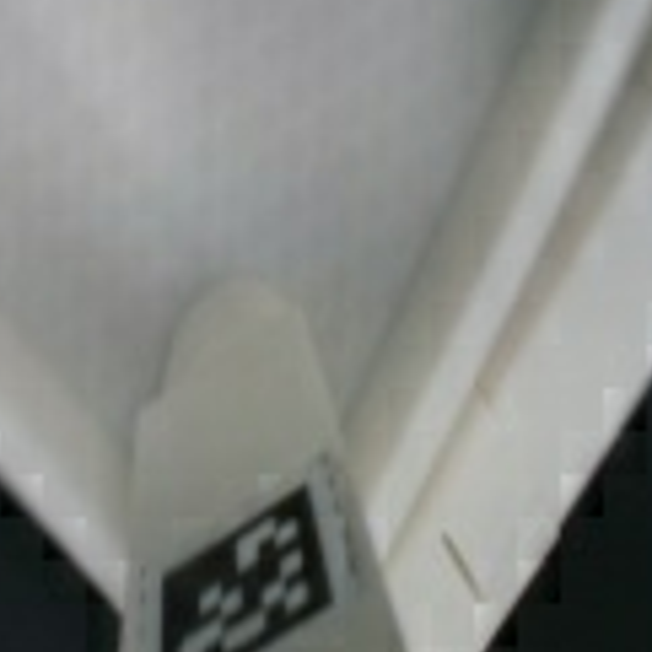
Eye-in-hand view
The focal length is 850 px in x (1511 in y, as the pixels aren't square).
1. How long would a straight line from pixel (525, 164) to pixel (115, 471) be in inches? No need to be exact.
approx. 3 in
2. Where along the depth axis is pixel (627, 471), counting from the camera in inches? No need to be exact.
approx. 8 in
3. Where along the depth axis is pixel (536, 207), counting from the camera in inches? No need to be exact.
approx. 6 in
